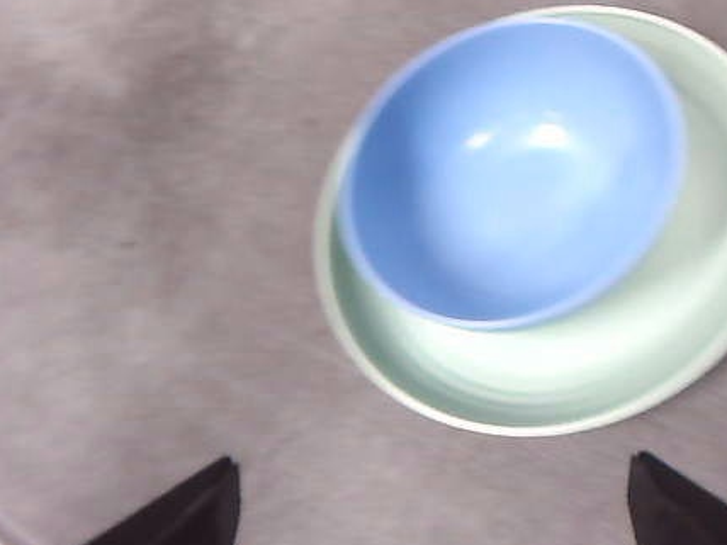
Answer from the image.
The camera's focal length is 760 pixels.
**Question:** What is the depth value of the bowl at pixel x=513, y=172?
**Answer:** about 36.5 cm

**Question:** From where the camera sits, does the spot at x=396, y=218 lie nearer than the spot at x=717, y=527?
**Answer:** no

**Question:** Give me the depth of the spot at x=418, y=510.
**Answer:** about 32.3 cm

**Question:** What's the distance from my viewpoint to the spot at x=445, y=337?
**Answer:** about 34.4 cm

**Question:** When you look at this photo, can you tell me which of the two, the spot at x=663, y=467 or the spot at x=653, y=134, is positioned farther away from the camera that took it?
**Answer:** the spot at x=653, y=134

